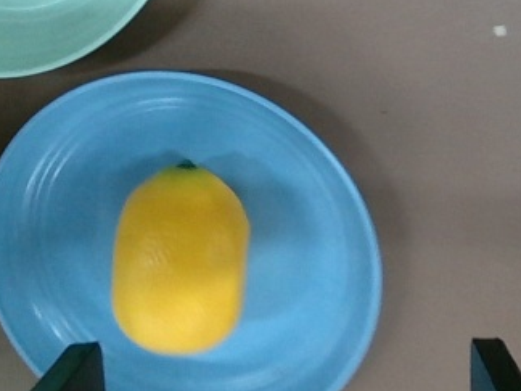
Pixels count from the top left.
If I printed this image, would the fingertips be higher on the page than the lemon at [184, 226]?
no
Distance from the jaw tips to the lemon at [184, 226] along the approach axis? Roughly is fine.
0.10 m
